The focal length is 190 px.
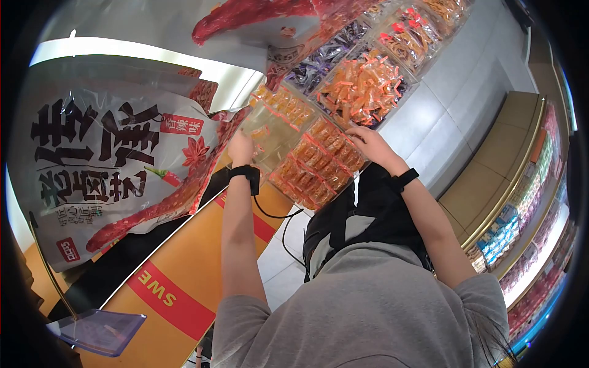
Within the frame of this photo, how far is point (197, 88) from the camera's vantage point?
217 millimetres

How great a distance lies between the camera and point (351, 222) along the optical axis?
386 millimetres

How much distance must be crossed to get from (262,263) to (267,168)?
1459mm

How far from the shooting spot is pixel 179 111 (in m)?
0.154

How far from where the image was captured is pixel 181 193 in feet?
0.679

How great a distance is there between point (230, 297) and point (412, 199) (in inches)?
13.73

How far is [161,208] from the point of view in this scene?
18.6cm

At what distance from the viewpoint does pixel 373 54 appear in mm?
408

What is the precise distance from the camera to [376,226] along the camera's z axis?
347 millimetres

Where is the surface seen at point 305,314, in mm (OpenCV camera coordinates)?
(13, 157, 177)

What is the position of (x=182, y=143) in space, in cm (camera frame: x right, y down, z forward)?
(-11.6, -3.7, 16.8)

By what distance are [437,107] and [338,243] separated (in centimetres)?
119.6

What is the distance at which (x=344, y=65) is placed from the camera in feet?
1.368

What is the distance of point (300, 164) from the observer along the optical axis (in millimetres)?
572

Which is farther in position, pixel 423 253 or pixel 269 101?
pixel 269 101

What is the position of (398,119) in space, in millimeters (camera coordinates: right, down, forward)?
(658, -377, 1015)

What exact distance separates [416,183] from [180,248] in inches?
18.19

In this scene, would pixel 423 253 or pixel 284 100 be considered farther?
pixel 284 100

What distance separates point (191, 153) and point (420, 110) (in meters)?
1.285

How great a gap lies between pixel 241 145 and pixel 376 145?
30.7 centimetres
